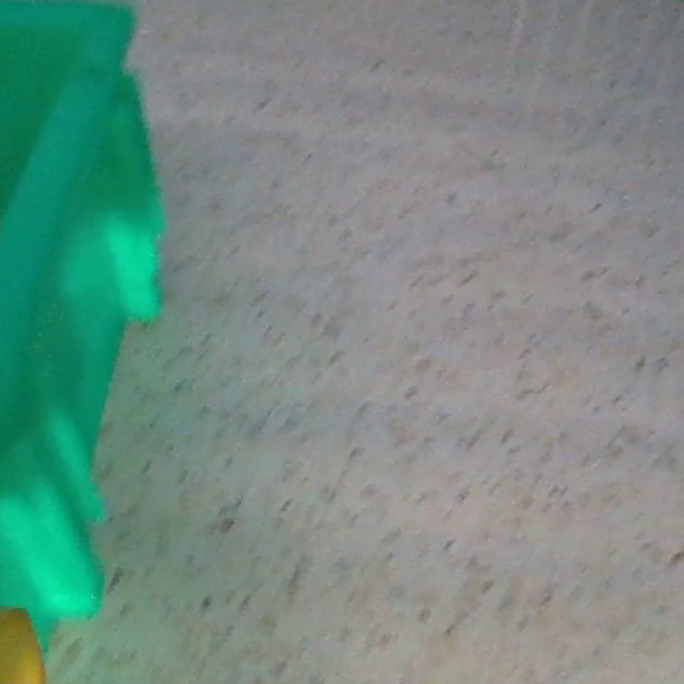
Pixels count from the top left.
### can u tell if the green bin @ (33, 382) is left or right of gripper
Left.

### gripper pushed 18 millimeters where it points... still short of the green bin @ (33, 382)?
Yep.

